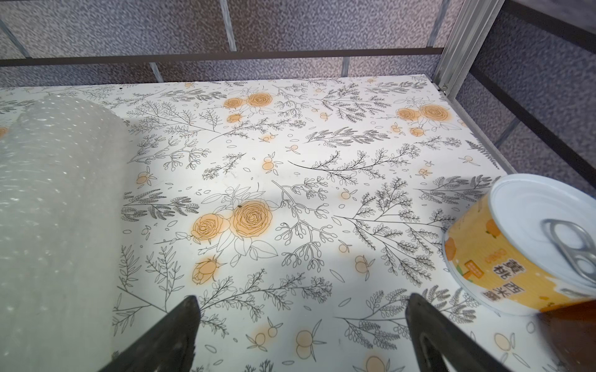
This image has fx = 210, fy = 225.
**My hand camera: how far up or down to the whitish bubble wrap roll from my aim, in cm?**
Up: 4.2 centimetres

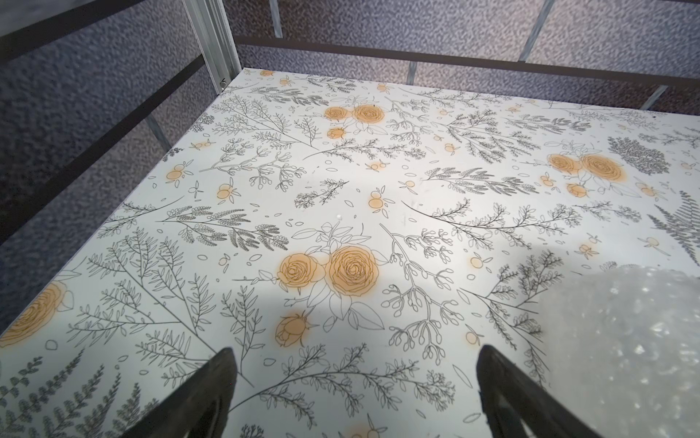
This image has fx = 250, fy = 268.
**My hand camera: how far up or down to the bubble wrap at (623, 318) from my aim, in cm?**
Up: 0.1 centimetres

